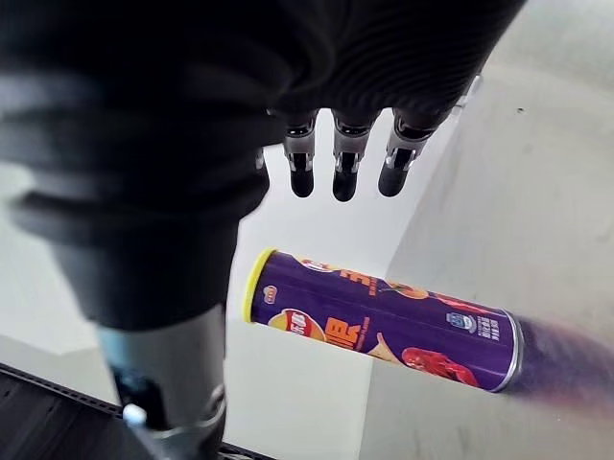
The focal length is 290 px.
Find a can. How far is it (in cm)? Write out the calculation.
Location: (444, 335)
Edge pixels: (249, 279), (518, 357)
Size in the image = sqrt((518 - 249)^2 + (357 - 279)^2) = 280 px
Actual size: about 18.6 cm
Distance = focal length * actual size / size in the image = 290 * 18.6 / 280 = 19.3 cm
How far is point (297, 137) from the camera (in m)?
0.152
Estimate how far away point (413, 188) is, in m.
0.708
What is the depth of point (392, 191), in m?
0.176
